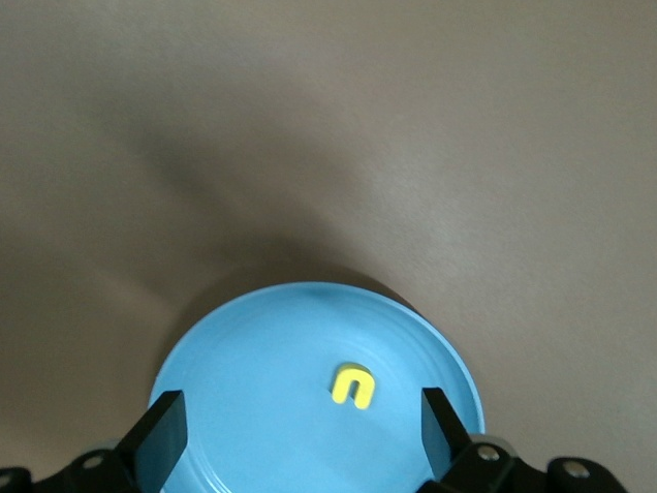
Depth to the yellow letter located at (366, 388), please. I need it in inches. 9.4 inches.
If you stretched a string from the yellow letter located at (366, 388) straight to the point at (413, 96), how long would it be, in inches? 6.7 inches.
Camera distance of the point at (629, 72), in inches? 8.6 inches.
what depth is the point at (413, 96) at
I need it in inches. 8.8 inches.
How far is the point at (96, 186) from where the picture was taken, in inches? 9.1 inches.
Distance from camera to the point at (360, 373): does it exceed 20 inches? No.
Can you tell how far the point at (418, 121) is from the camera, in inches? 8.8 inches.
